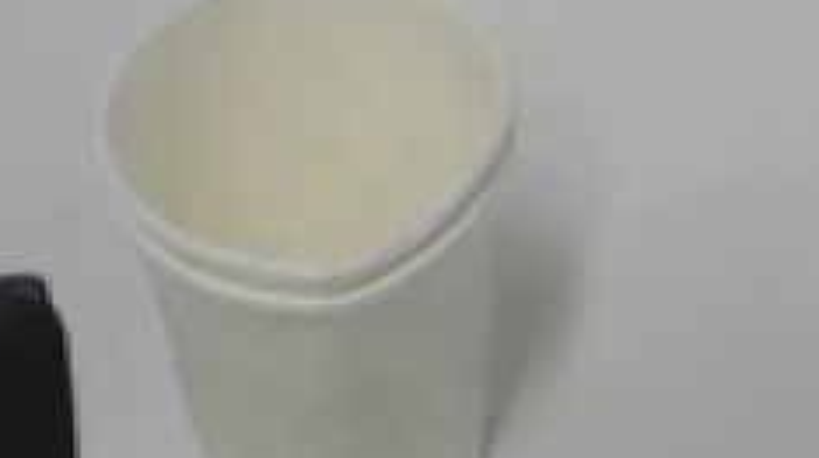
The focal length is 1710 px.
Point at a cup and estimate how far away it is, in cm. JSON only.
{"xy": [309, 131], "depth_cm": 32.1}
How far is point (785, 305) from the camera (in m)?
0.361
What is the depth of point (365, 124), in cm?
31.9
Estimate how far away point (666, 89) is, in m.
0.419
